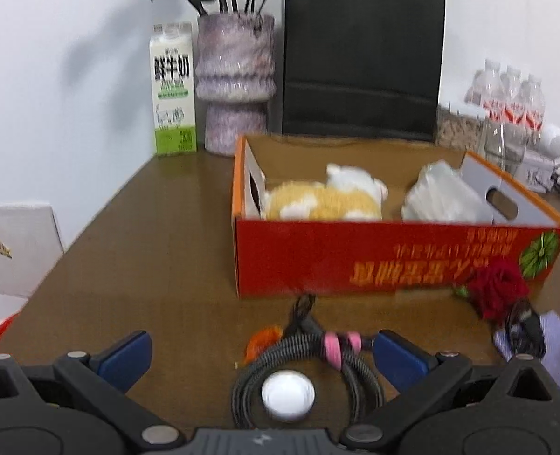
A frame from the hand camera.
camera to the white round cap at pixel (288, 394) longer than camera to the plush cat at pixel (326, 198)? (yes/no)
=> no
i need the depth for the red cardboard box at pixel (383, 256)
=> 255 mm
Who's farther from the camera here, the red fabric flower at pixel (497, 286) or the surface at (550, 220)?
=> the surface at (550, 220)
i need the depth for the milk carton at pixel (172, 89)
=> 536 mm
